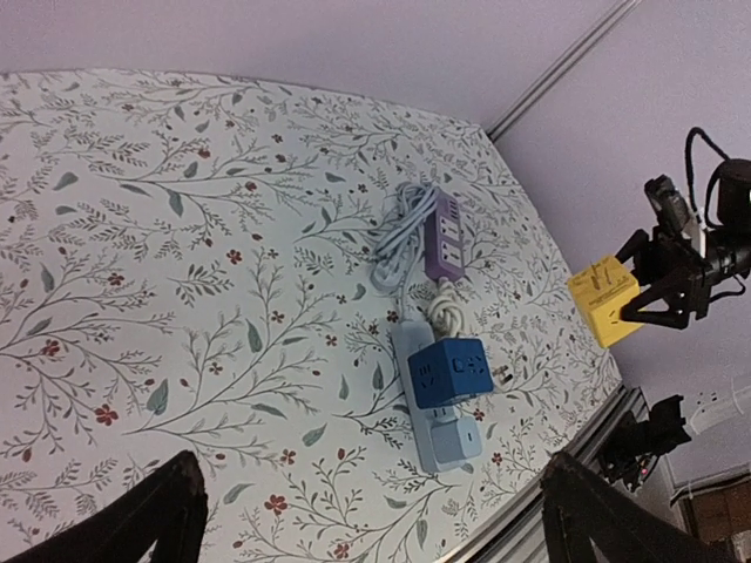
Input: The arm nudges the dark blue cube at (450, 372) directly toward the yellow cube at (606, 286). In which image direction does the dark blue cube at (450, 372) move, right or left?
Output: Right
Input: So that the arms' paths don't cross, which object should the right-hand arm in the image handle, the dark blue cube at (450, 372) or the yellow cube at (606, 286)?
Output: The yellow cube
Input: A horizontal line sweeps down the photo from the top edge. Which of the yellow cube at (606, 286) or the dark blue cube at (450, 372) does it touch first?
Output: The yellow cube
